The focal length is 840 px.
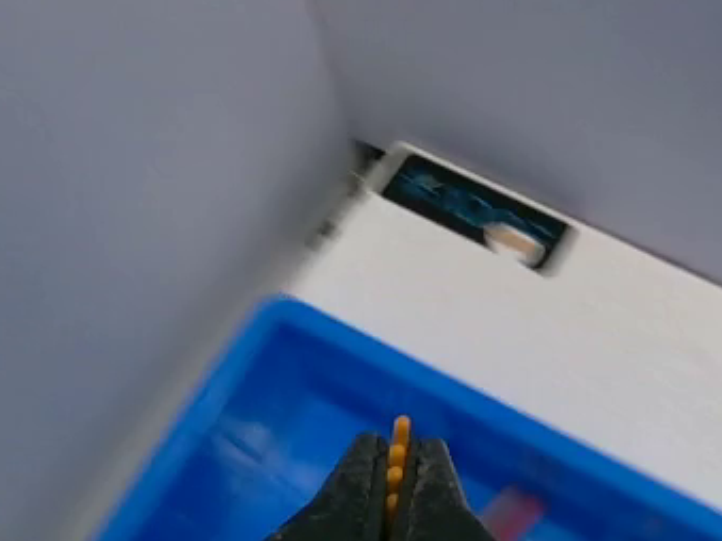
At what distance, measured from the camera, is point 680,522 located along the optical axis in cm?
29.8

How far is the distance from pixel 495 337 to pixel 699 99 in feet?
0.500

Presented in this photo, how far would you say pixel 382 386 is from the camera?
0.361m

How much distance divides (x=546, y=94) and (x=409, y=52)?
75mm

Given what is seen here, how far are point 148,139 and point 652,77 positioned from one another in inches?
8.80

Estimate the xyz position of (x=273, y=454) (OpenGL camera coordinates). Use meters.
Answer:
(-0.042, -0.091, -0.409)

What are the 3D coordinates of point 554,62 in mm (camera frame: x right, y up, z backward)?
(85, 90, -371)

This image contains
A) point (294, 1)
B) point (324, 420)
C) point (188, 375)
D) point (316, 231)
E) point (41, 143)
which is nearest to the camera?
point (41, 143)

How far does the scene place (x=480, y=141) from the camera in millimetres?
450

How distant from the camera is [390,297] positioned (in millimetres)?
445

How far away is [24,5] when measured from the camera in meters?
0.316

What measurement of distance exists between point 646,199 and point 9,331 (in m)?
0.299

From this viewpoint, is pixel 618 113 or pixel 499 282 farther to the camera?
pixel 499 282

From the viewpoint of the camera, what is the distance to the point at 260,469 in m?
0.406

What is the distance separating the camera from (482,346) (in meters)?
0.423

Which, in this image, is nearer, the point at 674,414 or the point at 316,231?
the point at 674,414

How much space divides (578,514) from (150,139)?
10.19 inches

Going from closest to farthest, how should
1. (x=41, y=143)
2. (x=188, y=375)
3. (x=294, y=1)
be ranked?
(x=41, y=143) < (x=294, y=1) < (x=188, y=375)

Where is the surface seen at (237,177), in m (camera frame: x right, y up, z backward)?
(-0.066, 0.049, -0.468)

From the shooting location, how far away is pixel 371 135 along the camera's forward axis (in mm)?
509

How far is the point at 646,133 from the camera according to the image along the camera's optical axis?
0.371m

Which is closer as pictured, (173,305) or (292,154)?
(173,305)

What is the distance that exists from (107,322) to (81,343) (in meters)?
0.018
